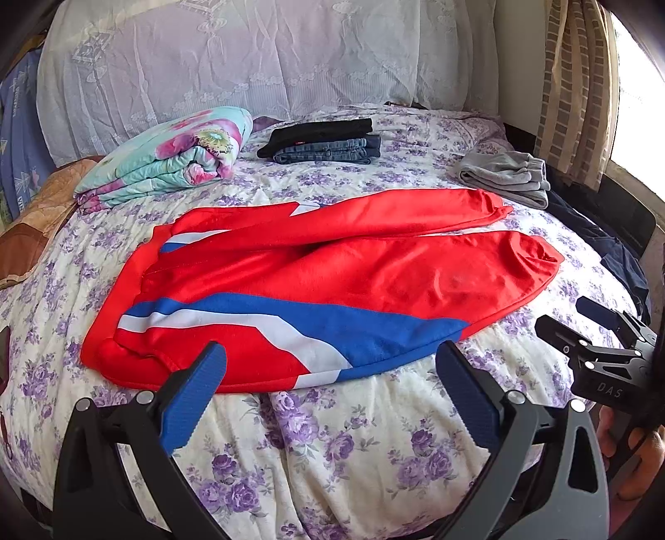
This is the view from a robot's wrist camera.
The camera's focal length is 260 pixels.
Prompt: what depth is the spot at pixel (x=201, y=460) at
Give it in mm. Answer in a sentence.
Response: The spot at pixel (x=201, y=460) is at a depth of 119 millimeters.

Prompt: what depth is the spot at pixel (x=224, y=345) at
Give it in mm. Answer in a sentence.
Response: The spot at pixel (x=224, y=345) is at a depth of 179 millimeters.

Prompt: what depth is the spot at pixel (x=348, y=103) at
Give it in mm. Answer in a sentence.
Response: The spot at pixel (x=348, y=103) is at a depth of 738 millimeters.

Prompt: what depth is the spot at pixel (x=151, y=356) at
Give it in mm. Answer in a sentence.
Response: The spot at pixel (x=151, y=356) is at a depth of 165 millimeters.

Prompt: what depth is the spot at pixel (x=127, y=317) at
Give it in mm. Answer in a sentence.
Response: The spot at pixel (x=127, y=317) is at a depth of 189 millimeters.

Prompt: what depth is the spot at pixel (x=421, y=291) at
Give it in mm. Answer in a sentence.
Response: The spot at pixel (x=421, y=291) is at a depth of 254 millimeters.

